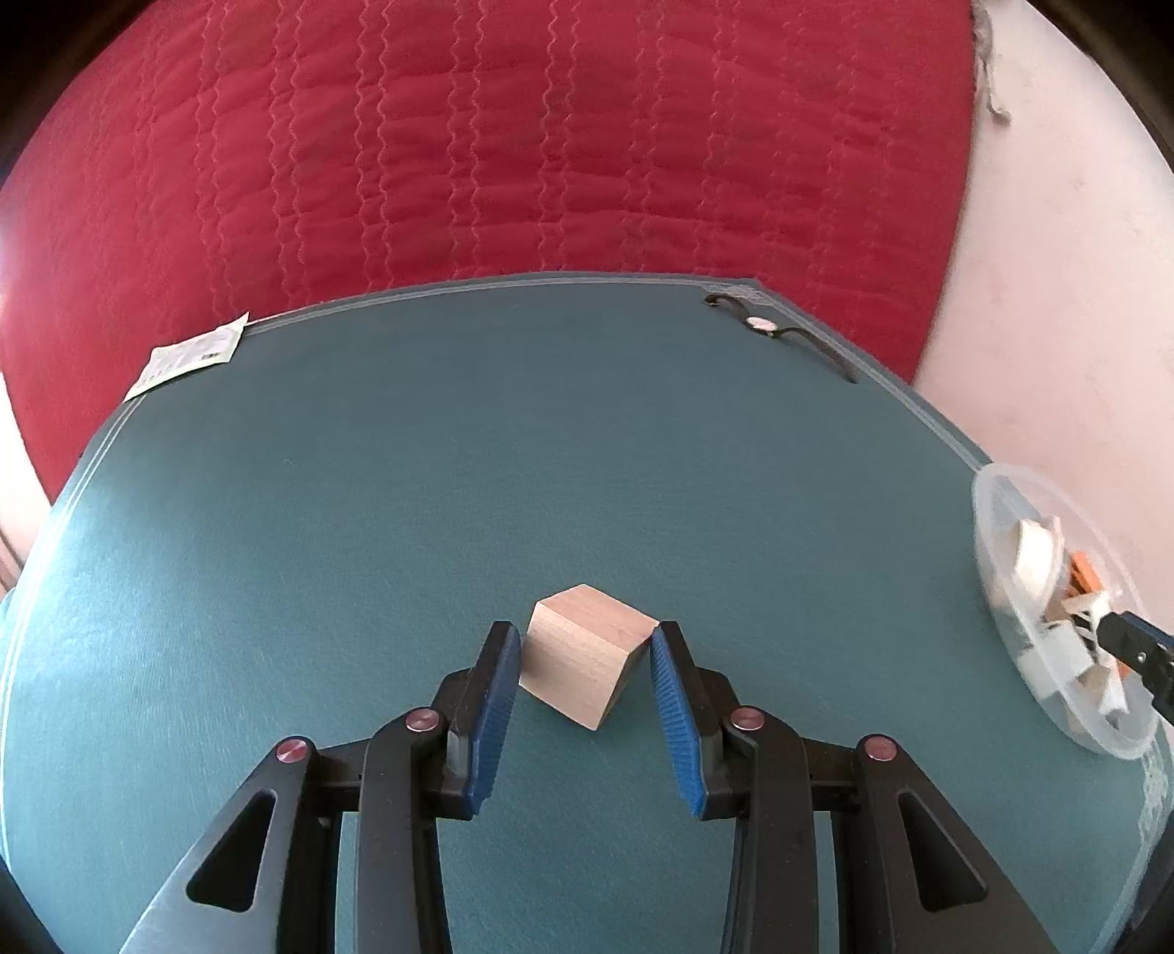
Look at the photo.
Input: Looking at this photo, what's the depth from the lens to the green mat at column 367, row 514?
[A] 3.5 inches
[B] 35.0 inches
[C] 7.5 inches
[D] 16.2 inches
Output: [C]
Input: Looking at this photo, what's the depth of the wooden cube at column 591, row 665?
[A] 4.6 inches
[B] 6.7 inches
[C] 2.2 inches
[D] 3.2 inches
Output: [A]
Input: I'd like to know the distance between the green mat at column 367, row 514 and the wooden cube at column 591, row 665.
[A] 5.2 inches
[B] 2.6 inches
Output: [A]
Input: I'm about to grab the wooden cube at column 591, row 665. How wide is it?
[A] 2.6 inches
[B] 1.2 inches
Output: [B]
